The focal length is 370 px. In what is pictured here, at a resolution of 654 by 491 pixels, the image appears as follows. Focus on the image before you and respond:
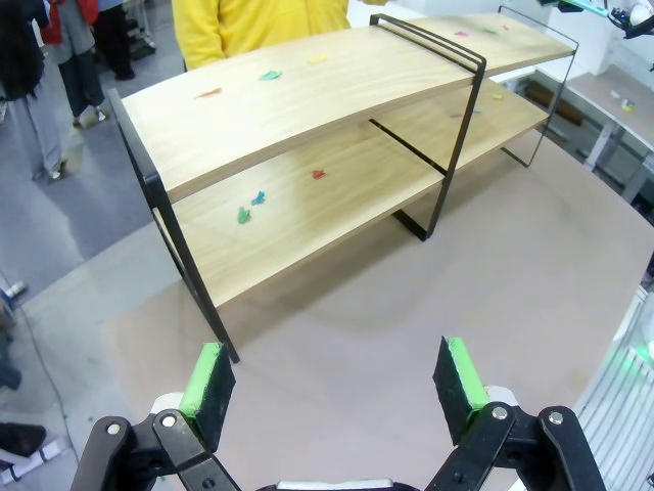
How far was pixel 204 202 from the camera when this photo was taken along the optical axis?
51.1 cm

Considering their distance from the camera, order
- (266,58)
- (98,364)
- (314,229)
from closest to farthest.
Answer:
(266,58)
(314,229)
(98,364)

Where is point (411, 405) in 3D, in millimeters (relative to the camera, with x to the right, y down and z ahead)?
(122, 224, 497)

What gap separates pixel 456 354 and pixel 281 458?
1.392 feet

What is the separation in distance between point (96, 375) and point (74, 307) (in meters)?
0.336

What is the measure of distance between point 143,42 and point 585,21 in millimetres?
3462

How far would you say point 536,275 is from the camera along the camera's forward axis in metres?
0.636

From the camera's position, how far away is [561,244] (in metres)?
0.684

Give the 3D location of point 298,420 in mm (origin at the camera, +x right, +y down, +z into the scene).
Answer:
(-39, 238, 482)

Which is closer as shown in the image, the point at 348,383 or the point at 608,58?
the point at 348,383

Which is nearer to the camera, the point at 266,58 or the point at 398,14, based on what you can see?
the point at 266,58

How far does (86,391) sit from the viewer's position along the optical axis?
3.424 ft

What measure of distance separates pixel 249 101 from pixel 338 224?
20.5 centimetres

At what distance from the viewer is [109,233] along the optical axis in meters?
1.574

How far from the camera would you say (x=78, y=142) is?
203.4cm

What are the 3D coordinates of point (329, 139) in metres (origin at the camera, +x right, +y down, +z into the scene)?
(0.005, -0.187, 0.606)

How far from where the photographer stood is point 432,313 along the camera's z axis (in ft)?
1.928

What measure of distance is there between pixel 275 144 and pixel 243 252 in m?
0.186

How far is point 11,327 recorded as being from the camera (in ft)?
3.799

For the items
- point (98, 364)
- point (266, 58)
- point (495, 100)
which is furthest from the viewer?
point (98, 364)

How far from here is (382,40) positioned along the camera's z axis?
45.2 cm

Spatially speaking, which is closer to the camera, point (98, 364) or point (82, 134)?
point (98, 364)

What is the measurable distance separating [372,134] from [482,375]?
1.444 feet
